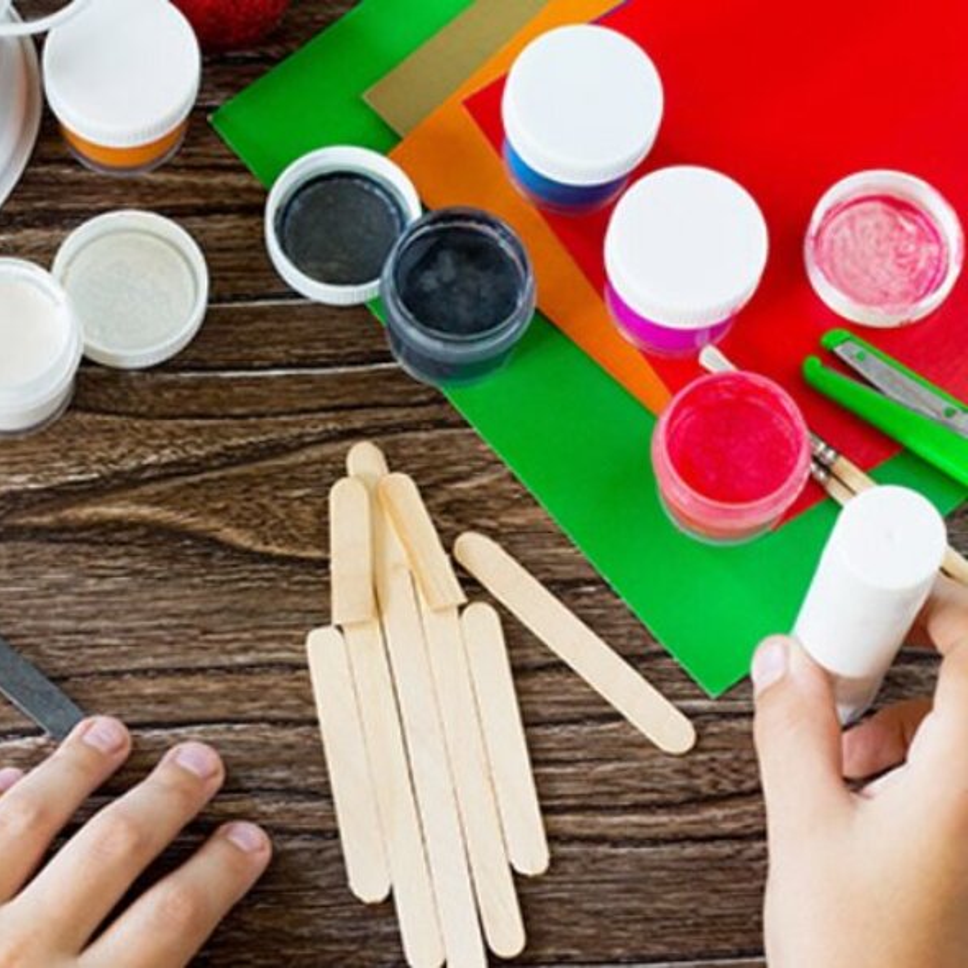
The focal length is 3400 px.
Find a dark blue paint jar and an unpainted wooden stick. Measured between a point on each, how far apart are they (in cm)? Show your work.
Dark blue paint jar: pixel (456, 296), depth ≈ 84.9 cm
Unpainted wooden stick: pixel (504, 740), depth ≈ 83.3 cm
Gap across the image ≈ 11.0 cm
Depth gap = 84.9 − 83.3 = 1.6 cm
Total distance = √(gap across the image² + depth gap²) = √(11.0² + 1.6²) = 11.1 cm
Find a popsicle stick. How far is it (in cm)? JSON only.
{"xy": [347, 767], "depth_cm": 83.1}
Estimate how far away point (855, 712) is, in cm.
82.1
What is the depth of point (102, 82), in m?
0.85
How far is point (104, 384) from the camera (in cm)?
85.5
